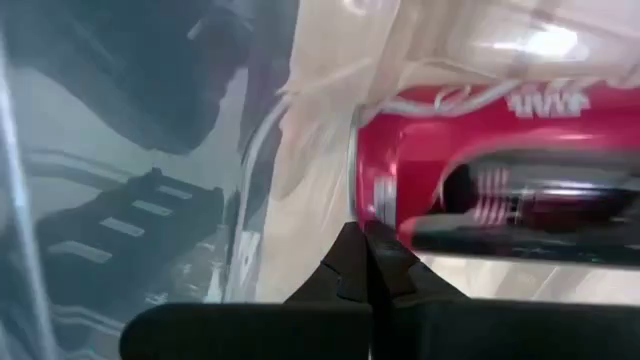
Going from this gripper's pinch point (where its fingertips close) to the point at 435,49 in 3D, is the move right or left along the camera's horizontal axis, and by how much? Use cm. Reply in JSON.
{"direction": "right", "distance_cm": 3.8}

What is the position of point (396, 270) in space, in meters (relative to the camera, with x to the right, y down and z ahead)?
(0.016, 0.019, 0.071)

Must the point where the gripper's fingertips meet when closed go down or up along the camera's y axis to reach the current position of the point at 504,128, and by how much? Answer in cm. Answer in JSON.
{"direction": "up", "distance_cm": 3.6}

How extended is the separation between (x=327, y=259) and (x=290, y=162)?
111 mm

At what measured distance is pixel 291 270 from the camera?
21.5cm

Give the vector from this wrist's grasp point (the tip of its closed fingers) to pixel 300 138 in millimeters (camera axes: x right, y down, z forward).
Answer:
(-23, -43, 65)

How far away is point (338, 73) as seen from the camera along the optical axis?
156 millimetres

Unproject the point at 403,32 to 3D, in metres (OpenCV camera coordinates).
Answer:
(0.035, -0.067, 0.142)

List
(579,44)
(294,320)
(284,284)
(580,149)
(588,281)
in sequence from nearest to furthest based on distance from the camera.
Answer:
(294,320), (580,149), (579,44), (588,281), (284,284)

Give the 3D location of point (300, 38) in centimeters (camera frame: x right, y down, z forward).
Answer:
(-1.1, -6.9, 15.4)

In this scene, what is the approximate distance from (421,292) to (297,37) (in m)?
0.133

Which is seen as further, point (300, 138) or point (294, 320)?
point (300, 138)

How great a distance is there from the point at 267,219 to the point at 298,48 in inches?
4.03

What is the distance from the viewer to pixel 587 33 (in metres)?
0.127

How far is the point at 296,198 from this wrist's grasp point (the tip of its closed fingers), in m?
0.087

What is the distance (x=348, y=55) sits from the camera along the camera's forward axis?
0.152 meters

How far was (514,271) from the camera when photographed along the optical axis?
17.3cm

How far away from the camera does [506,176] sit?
107 millimetres

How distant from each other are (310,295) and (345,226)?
4.1cm

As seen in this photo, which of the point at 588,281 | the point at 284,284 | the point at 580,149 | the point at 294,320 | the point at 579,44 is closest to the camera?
the point at 294,320

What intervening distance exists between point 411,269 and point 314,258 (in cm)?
14.0

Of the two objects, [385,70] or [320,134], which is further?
[320,134]

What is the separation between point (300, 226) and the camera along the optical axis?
0.199 meters

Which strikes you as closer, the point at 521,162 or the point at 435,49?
the point at 521,162

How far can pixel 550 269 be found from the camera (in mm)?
171

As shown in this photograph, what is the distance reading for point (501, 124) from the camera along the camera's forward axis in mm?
105

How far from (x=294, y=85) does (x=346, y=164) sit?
49mm
